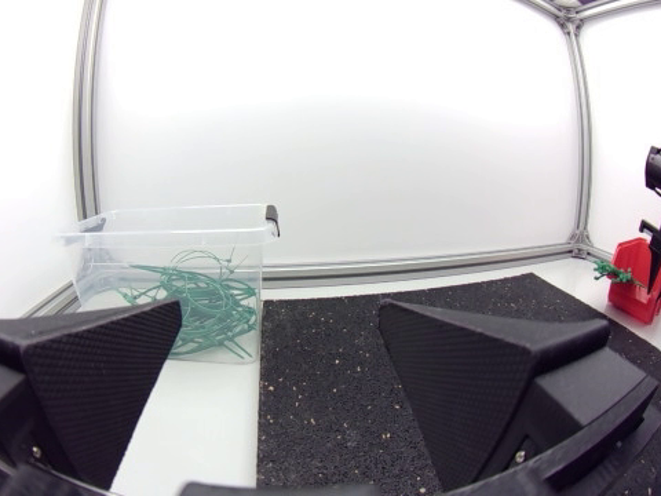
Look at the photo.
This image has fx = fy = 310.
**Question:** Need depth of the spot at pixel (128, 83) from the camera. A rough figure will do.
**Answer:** It's 47 centimetres away.

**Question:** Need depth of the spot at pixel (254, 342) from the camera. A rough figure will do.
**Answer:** It's 36 centimetres away.

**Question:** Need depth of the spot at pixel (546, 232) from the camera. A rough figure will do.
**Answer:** It's 77 centimetres away.

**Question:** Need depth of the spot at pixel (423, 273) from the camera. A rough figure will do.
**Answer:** It's 66 centimetres away.

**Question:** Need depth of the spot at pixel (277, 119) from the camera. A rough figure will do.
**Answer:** It's 56 centimetres away.

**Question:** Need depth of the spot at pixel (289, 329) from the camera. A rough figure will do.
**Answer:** It's 43 centimetres away.

